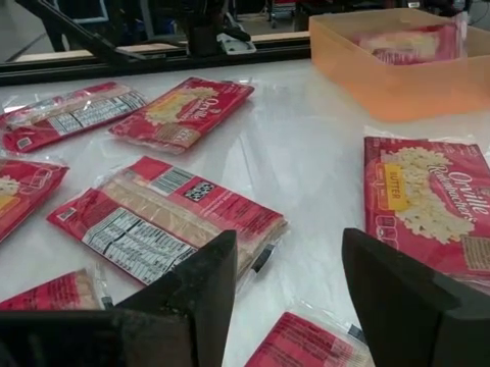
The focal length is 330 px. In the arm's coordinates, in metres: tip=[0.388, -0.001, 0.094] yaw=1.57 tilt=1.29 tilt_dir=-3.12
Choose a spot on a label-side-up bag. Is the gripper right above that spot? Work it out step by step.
Label-side-up bag: at (168, 220)
Going straight down, the gripper lands: below the picture
Offset right in the picture ≈ -0.081 m
Offset up in the picture ≈ 0.103 m
Picture right, in the arm's axes = (cos(yaw), sin(yaw)) = (cos(1.57), sin(1.57)) = (0.001, 1.000)
Picture up, in the arm's axes = (-sin(yaw), cos(yaw)) = (-1.000, 0.001)
Move = offset right · picture right + offset up · picture up = -0.081 · (0.001, 1.000) + 0.103 · (-1.000, 0.001) = (-0.103, -0.081) m
New position = tip + move = (0.388, -0.001) + (-0.103, -0.081) = (0.285, -0.082) m
Length of the move = √((-0.103)² + (-0.081)²) = 0.131 m
Lined up (within 0.02 m)? 0.131 ≥ 0.02, so no
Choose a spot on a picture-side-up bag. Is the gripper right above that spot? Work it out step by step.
Picture-side-up bag: at (444, 208)
Going straight down, the gripper lands: below the picture
Offset right in the picture ≈ 0.122 m
Offset up in the picture ≈ 0.107 m
Picture right, in the arm's axes = (cos(yaw), sin(yaw)) = (cos(1.57), sin(1.57)) = (0.001, 1.000)
Picture up, in the arm's axes = (-sin(yaw), cos(yaw)) = (-1.000, 0.001)
Move = offset right · picture right + offset up · picture up = 0.122 · (0.001, 1.000) + 0.107 · (-1.000, 0.001) = (-0.107, 0.122) m
New position = tip + move = (0.388, -0.001) + (-0.107, 0.122) = (0.281, 0.121) m
Length of the move = √((-0.107)² + 0.122²) = 0.162 m
Lined up (within 0.02 m)? 0.162 ≥ 0.02, so no
